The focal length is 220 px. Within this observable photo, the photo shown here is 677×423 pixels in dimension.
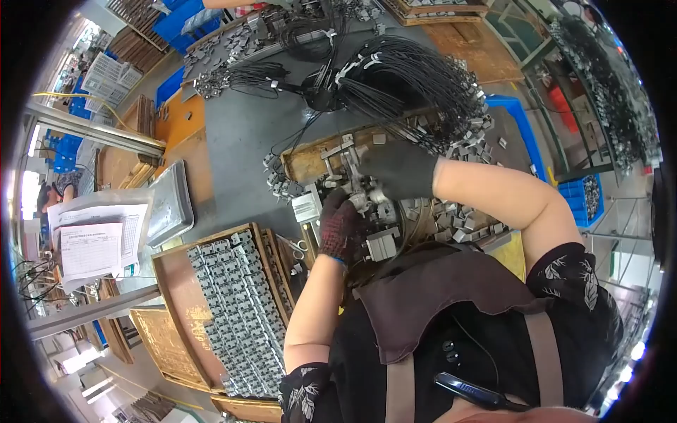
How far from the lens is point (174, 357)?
0.66 m

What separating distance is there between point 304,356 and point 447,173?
0.36 meters

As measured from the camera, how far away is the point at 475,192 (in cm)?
25.8

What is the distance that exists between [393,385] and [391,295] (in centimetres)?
11.6

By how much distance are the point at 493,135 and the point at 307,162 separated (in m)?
0.61

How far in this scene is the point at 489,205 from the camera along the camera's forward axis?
0.26 m

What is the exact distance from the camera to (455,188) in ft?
0.86

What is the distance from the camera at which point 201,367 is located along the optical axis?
495 millimetres

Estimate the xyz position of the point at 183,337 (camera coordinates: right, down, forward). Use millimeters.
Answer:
(-521, 404, 494)

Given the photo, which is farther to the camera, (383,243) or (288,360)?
(383,243)

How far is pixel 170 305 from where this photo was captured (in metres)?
0.50

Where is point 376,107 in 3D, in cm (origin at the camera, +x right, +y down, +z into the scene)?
(8.0, -23.6, 42.8)

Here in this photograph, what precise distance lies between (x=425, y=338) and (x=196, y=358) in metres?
0.74

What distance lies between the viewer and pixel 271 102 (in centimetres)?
57.2

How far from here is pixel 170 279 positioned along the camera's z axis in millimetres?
500

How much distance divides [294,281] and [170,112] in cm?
90.9

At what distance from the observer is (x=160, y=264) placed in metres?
0.50

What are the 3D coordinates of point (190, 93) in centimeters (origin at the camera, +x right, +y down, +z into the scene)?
(-60.3, -49.4, 61.5)

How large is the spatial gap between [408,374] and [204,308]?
0.58m
